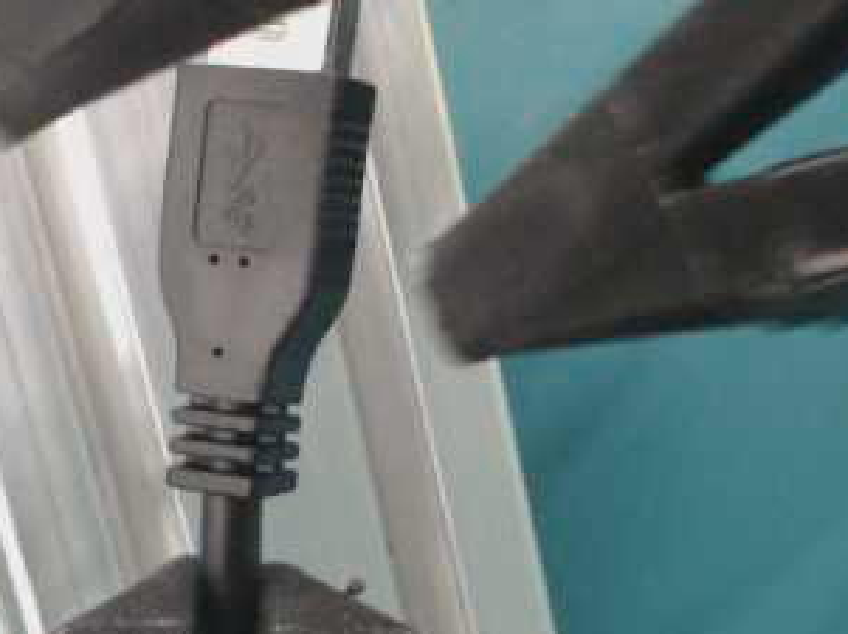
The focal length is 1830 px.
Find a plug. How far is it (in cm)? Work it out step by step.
Position in the image: (263, 193)
Edge pixels: (231, 494), (278, 68)
Span in pixels = √((278 - 231)² + (494 - 68)²) = 429 px
Physical span ≈ 3.5 cm
Distance from the camera = focal length × physical span / span in pixels = 1830 × 3.5 / 429 = 14.9 cm
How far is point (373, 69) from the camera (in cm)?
19.5
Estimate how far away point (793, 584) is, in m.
0.26
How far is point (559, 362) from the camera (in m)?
0.24
